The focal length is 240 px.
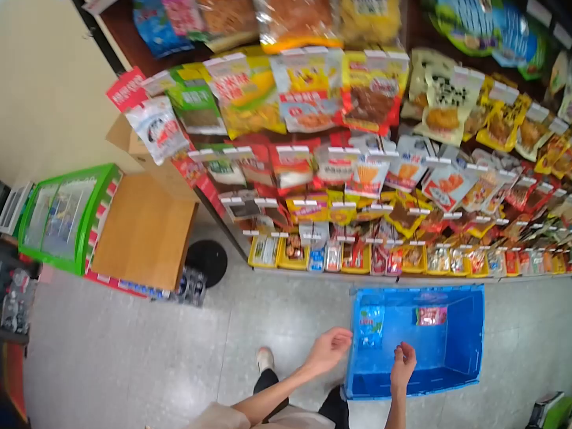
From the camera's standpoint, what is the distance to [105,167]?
1073mm

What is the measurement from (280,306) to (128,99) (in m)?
1.380

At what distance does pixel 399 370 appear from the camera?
46.2 centimetres

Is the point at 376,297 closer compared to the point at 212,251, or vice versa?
the point at 376,297

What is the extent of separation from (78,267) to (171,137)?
0.913m

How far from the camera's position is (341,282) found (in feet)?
4.730

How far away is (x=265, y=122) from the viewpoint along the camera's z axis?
0.602m

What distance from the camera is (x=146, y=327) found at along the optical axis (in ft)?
4.651

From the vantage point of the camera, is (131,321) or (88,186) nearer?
(88,186)

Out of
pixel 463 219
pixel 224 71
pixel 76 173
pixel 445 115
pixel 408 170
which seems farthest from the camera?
pixel 76 173

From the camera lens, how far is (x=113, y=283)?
3.641 feet

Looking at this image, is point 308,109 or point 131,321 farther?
point 131,321

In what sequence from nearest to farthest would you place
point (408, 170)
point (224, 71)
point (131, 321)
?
1. point (224, 71)
2. point (408, 170)
3. point (131, 321)

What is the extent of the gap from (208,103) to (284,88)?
206 millimetres

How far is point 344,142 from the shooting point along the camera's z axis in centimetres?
64.1

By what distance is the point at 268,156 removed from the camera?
2.306ft

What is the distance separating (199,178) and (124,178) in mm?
772

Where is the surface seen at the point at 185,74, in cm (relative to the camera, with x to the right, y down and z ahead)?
(-23.3, -34.8, 48.2)

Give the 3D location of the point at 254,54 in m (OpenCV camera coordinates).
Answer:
(-0.065, -0.397, 0.499)

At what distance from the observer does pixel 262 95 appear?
0.522m

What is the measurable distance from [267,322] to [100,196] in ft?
4.089

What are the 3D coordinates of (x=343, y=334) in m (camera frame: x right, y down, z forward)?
(0.143, 0.278, 0.509)

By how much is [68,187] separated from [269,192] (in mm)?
1520
